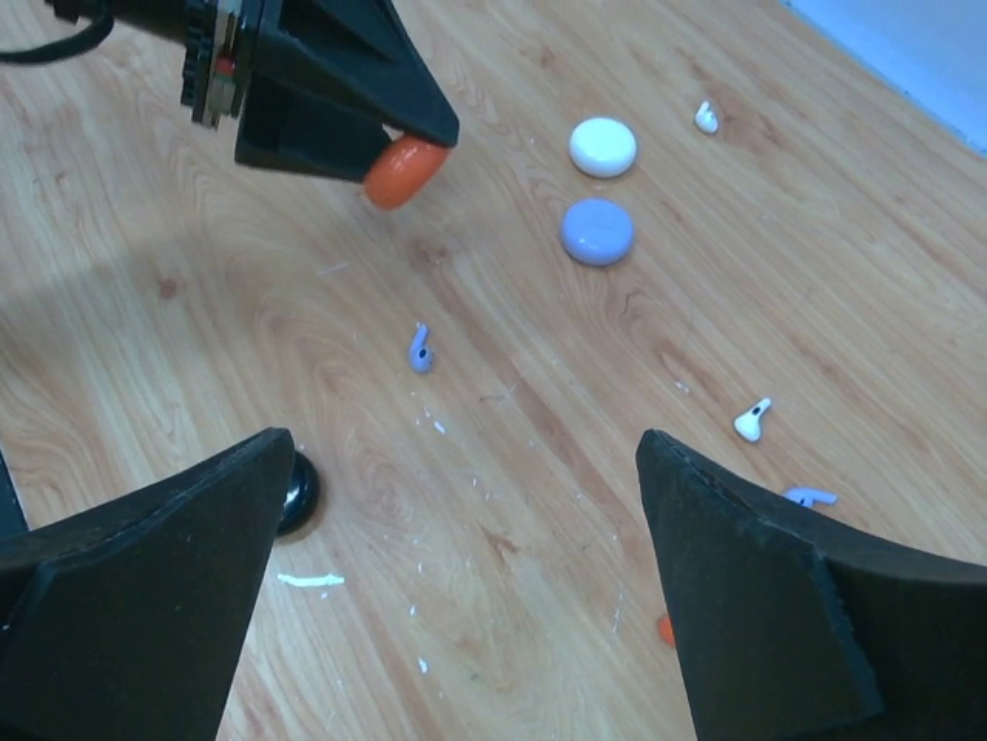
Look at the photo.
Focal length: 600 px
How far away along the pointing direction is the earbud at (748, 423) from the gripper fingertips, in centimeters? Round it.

About 12 centimeters

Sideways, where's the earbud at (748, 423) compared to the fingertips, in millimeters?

160 millimeters right

